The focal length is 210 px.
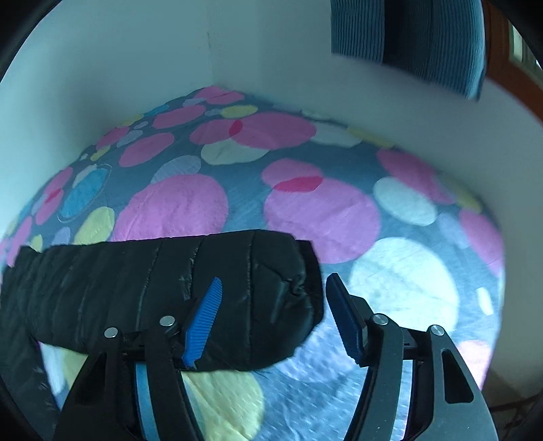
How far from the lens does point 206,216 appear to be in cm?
25.6

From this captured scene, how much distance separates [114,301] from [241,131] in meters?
0.386

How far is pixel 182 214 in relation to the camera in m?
0.261

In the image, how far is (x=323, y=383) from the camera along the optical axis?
130 mm

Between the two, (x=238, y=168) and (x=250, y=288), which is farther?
(x=238, y=168)

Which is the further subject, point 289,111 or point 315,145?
point 289,111

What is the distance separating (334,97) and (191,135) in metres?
0.327

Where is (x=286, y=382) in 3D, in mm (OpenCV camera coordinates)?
(9, 125, 133)

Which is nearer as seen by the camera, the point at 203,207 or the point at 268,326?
the point at 268,326

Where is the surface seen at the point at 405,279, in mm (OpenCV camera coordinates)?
(137, 55, 183)

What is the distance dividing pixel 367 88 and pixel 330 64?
94 millimetres

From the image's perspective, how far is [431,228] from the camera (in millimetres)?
222

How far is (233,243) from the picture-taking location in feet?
0.645

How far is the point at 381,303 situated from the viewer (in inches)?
6.72

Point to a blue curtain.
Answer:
(407, 37)

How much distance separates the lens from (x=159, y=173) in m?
0.331

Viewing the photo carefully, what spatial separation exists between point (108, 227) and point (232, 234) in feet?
0.751

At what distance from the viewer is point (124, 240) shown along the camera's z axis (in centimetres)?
23.7
